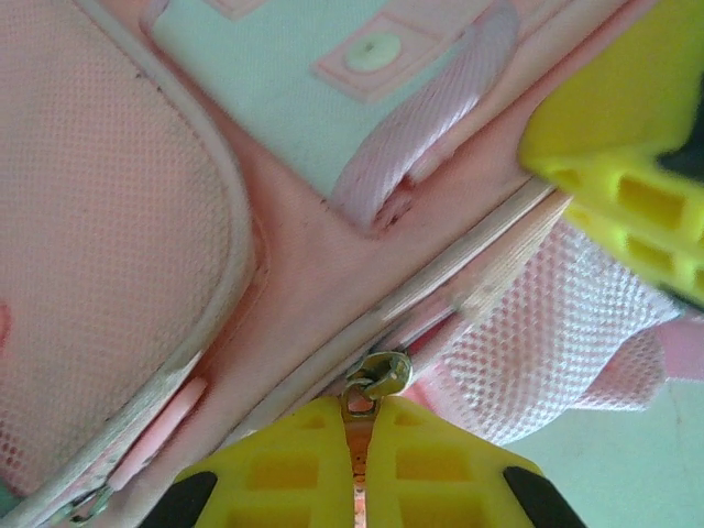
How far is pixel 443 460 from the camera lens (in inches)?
2.78

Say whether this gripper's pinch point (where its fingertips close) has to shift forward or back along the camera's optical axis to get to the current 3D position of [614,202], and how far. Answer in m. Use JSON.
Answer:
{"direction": "back", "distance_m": 0.022}

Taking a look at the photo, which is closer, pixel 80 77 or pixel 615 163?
pixel 615 163

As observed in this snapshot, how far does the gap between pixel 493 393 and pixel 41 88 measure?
0.526ft

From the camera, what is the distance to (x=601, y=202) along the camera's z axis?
2.97 inches

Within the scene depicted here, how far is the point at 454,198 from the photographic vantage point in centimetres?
9.2

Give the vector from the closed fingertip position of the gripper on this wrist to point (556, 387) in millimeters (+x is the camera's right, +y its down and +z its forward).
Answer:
(51, -2, 19)

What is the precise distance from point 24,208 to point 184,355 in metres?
0.071

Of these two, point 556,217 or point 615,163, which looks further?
point 556,217

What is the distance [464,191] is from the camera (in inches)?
3.63

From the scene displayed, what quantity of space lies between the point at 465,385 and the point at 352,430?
4.0 cm

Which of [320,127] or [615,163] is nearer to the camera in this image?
[615,163]

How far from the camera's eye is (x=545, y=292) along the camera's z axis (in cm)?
10.3

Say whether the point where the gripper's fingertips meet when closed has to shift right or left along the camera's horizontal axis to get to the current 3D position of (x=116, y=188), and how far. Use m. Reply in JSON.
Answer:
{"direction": "left", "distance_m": 0.067}

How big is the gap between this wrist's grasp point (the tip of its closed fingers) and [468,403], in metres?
0.031

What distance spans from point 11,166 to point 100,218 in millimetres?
39

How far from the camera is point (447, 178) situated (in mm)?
94

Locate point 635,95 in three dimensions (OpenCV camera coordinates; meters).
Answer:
(0.043, -0.025, 0.065)

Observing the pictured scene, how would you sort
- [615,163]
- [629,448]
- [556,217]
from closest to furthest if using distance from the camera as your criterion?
[615,163] → [556,217] → [629,448]

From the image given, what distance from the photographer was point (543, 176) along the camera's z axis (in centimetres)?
8.4

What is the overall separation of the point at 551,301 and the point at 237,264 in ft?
0.250

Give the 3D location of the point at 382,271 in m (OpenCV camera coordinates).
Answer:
(0.006, 0.002, 0.093)

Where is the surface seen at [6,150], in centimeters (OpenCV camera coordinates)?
(-10.5, -3.4, 13.0)

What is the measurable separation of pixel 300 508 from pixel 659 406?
22.0 cm

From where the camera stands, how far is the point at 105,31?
134mm

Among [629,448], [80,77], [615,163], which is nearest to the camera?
[615,163]

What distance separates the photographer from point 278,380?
9.5 centimetres
